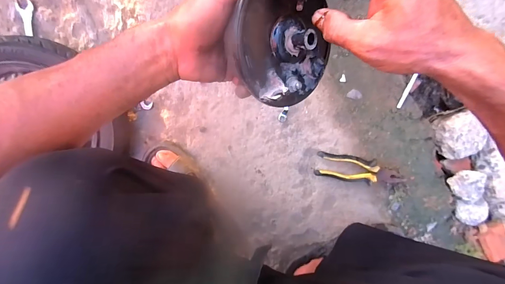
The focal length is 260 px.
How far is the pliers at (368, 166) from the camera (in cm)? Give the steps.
Edge pixels: (315, 168), (401, 183)
Physical size parallel to the image plane ≈ 19.2 cm
Size in the image = √((401 − 315)² + (183 − 168)²) = 87 px
Depth = focal length × physical size / size in the image = 260 × 19.2 / 87 = 57.4 cm
